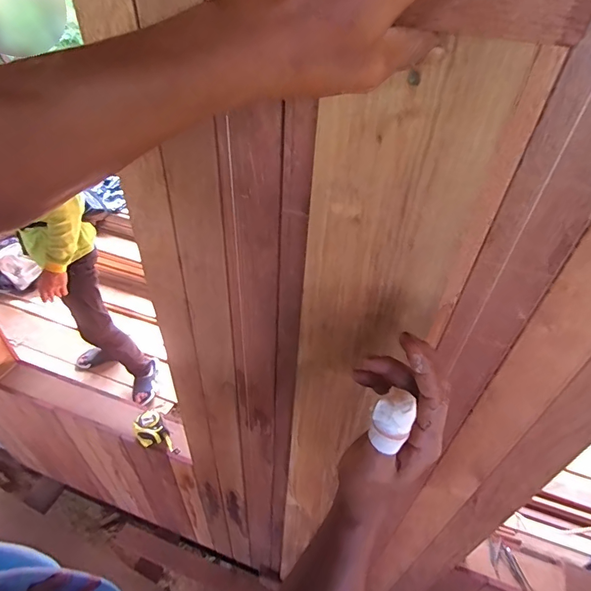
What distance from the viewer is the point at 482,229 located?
1.080ft

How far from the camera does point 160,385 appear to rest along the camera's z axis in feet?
6.115

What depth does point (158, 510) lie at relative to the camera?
1.270m

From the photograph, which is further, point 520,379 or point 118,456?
point 118,456

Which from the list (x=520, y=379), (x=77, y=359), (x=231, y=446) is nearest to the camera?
(x=520, y=379)

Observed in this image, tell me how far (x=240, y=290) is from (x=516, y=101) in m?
0.335

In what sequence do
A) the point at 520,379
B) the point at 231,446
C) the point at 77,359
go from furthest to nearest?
the point at 77,359 > the point at 231,446 > the point at 520,379

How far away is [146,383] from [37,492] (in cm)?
52.7

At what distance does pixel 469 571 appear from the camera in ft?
2.514

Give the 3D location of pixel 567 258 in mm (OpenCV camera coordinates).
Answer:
(226, -31, 324)

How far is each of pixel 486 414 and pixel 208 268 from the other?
0.381 metres

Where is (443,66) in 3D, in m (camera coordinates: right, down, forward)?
(0.098, -0.151, 0.259)

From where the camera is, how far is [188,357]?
2.024 feet

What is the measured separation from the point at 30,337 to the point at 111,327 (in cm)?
69.5

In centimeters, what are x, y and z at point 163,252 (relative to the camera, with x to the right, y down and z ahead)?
(-16.5, -5.4, 49.1)

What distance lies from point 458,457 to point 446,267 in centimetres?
32.3

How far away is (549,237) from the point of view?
319 millimetres

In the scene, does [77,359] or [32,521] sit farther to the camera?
[77,359]

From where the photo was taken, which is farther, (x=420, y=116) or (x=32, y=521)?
(x=32, y=521)

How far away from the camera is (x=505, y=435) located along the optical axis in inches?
18.93

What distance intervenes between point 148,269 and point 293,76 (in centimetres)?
39.5

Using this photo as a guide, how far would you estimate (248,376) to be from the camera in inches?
23.16

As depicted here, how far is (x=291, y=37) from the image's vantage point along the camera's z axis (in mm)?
190
